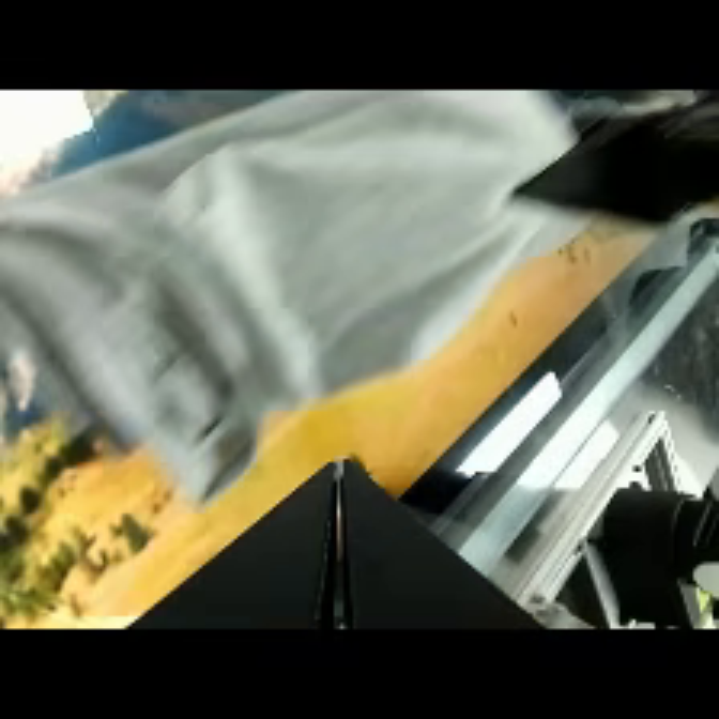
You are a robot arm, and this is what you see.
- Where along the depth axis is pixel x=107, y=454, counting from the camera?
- 44 cm
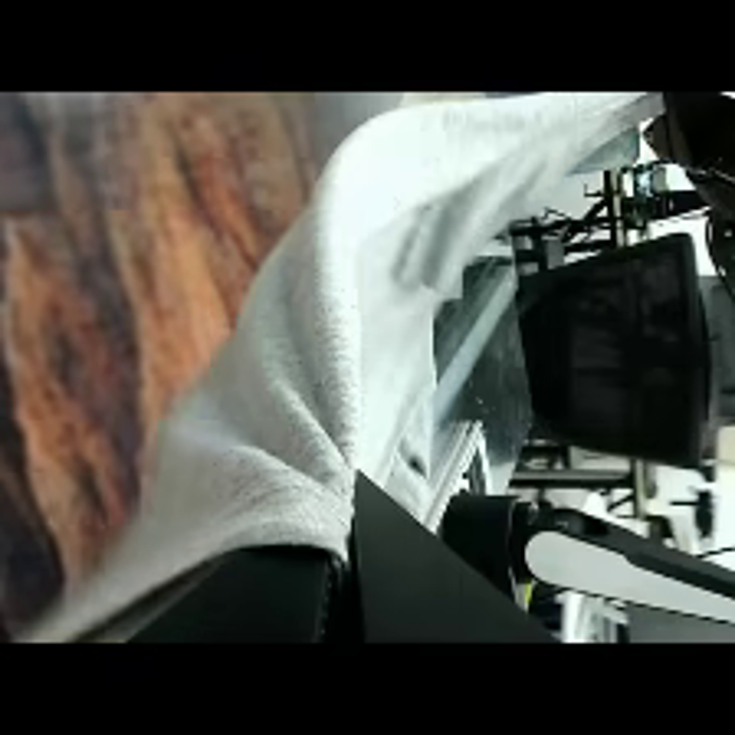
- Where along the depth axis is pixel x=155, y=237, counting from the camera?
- 46 cm
